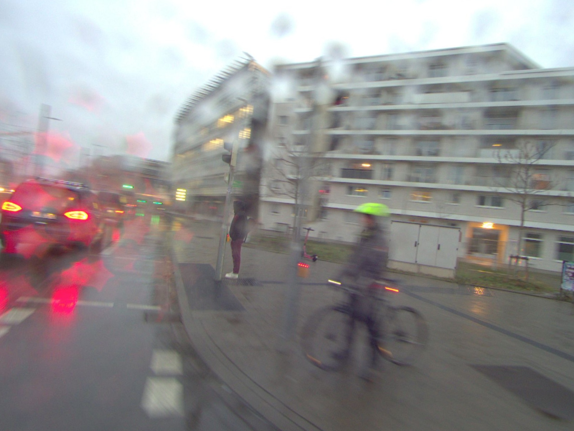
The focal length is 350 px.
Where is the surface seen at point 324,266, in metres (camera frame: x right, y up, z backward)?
(1.34, -1.73, -12.42)

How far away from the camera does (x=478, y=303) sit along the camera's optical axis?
8662mm

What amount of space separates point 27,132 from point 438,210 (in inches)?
1492

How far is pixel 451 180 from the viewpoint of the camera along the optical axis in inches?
1444

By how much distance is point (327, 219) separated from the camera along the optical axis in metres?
4.11

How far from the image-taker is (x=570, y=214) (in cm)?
3144

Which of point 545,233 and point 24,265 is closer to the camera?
point 24,265

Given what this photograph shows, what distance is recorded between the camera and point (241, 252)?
8.80 metres

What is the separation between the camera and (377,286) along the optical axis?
3796 millimetres

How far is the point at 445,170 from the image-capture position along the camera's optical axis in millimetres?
36959

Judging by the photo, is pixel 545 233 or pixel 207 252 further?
pixel 545 233

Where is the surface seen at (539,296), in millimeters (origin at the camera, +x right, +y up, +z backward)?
(8208, -2528, -11044)

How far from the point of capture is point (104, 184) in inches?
352

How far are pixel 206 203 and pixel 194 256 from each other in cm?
5827

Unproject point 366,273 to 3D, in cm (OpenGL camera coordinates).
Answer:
(88, -62, -383)

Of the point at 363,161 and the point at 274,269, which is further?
the point at 363,161

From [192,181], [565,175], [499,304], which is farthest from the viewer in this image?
[192,181]

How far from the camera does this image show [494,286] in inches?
487

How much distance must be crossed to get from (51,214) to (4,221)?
85 centimetres

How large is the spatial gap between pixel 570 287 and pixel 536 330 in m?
5.65

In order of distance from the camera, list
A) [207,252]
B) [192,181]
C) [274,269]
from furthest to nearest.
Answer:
[192,181] → [207,252] → [274,269]

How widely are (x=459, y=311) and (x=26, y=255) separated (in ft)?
31.3

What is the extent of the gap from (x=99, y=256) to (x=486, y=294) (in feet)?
36.2
